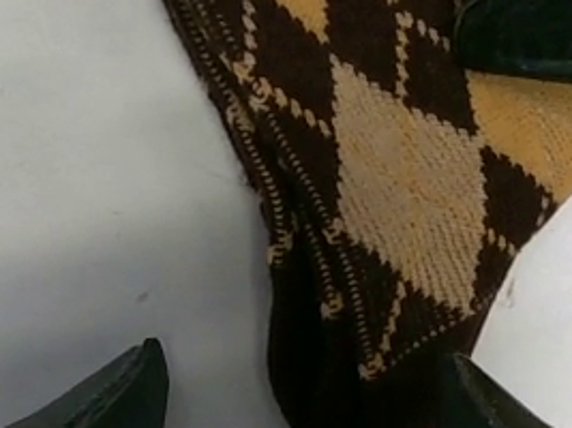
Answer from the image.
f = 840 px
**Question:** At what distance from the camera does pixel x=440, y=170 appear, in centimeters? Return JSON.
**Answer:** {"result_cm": 15.9}

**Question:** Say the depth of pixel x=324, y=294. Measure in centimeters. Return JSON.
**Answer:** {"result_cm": 14.7}

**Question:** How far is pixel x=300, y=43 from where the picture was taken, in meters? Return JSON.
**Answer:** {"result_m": 0.150}

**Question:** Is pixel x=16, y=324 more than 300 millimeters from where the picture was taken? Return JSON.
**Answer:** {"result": false}

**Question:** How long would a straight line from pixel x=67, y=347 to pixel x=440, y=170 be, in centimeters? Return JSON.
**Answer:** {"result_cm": 7.5}

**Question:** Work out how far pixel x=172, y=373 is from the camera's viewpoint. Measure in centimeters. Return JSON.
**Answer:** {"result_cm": 15.5}

